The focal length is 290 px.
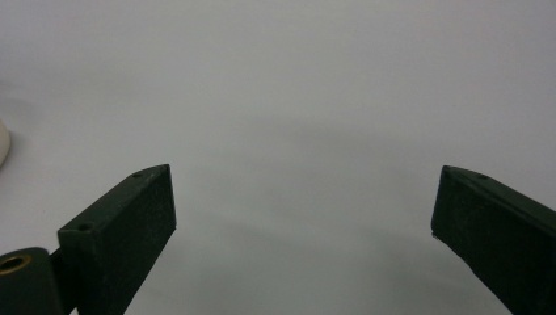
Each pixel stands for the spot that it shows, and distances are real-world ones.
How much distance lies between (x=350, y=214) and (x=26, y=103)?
0.672 ft

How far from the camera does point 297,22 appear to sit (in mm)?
226

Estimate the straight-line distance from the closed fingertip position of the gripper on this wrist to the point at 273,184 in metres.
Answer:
0.03

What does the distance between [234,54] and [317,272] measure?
157 millimetres

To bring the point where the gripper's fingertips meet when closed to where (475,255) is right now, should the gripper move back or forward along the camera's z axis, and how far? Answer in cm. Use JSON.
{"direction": "back", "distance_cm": 3.5}

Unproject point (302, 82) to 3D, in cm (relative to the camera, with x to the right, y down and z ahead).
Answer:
(1.6, -4.7, 18.0)

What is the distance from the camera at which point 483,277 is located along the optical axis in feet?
0.25

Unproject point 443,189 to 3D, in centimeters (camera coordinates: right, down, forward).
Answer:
(5.1, 1.0, 8.8)

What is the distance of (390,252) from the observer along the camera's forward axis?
0.366 ft

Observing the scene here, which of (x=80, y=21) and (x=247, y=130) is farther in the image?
(x=80, y=21)

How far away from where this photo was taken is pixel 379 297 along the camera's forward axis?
10.2 centimetres

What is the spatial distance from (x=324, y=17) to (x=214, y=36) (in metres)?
0.09

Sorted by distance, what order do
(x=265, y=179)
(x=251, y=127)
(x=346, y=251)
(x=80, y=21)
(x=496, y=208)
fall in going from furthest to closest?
(x=80, y=21)
(x=251, y=127)
(x=265, y=179)
(x=346, y=251)
(x=496, y=208)

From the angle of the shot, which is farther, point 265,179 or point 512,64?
point 512,64

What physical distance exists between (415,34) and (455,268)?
0.17 metres

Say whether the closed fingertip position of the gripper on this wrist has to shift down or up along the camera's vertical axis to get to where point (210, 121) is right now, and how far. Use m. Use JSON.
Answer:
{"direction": "up", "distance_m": 0.027}

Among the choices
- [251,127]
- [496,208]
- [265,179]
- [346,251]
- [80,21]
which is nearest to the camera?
[496,208]

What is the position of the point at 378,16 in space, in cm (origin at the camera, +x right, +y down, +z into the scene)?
(8.1, -11.3, 22.8)

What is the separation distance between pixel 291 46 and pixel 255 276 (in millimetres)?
159

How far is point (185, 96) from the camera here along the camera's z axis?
17.5cm

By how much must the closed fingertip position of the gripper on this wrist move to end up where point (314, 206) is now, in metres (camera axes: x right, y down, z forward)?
(0.007, 0.015, 0.013)

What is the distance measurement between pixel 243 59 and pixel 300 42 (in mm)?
45

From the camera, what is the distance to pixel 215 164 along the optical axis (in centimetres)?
14.2

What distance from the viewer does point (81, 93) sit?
181 mm

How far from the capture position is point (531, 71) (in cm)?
17.7

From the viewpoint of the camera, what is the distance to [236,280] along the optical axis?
108 millimetres

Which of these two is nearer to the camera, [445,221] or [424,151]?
[445,221]
